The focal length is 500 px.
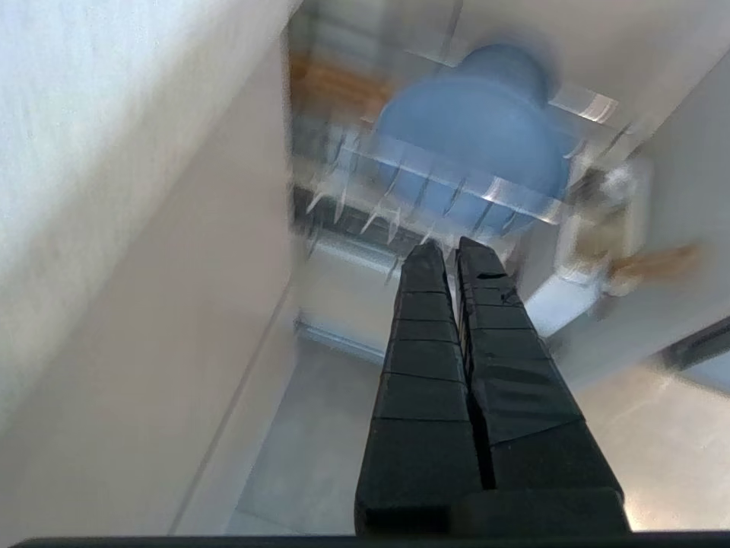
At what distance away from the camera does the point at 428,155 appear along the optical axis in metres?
0.512

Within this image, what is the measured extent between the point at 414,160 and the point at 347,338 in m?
0.386

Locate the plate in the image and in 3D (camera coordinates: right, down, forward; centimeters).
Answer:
(471, 148), at (10.6, -12.6, 49.1)

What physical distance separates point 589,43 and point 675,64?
0.106 meters

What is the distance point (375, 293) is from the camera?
2.756 feet

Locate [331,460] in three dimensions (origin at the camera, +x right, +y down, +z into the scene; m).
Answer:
(-0.055, 0.308, 0.826)

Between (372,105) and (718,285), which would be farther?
(372,105)

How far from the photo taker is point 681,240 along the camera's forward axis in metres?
0.446

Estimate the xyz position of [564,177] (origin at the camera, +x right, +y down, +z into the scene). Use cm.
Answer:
(19.6, -9.5, 47.5)

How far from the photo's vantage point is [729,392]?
95.4 cm

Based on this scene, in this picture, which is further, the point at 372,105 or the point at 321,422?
the point at 321,422

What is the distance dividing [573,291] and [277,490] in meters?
0.570

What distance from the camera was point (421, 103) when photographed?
47.5cm

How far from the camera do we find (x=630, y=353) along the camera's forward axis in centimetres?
47.1

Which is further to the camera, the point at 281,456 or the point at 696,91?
the point at 281,456

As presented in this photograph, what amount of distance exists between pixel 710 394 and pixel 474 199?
0.774m

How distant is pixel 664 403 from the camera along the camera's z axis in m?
0.924

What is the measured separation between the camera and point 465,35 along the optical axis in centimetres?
66.5
